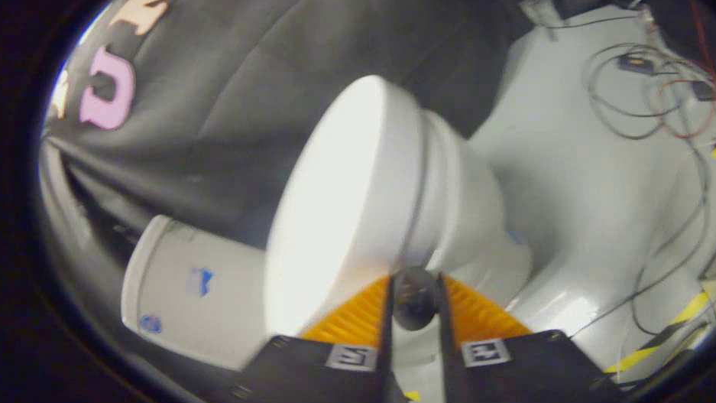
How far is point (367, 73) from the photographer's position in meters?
0.579

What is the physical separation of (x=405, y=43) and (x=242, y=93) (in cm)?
45.9

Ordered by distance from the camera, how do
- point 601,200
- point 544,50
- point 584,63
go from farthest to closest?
point 544,50, point 584,63, point 601,200

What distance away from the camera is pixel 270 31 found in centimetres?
46.5

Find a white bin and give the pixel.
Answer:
(183, 298)

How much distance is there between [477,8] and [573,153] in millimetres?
571

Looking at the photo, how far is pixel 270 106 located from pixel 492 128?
64.9 centimetres

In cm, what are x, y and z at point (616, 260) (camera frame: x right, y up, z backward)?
(43.1, -13.5, -24.5)

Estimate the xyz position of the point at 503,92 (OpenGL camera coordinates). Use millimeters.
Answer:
(466, 417, -655)

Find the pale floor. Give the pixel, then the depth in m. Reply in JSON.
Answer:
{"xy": [574, 160], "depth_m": 0.392}

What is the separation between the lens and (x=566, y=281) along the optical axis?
1.051 feet

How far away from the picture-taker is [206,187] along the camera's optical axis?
0.733m

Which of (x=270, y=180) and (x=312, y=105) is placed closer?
(x=312, y=105)

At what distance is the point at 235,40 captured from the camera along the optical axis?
46.2 cm

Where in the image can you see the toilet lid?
(333,206)

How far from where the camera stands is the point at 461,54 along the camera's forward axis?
0.560 metres

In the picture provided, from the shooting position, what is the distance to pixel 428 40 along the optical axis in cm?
52.5

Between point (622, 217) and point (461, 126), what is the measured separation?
0.577 metres

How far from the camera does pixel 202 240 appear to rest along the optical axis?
47.8 cm

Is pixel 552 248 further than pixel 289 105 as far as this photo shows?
No
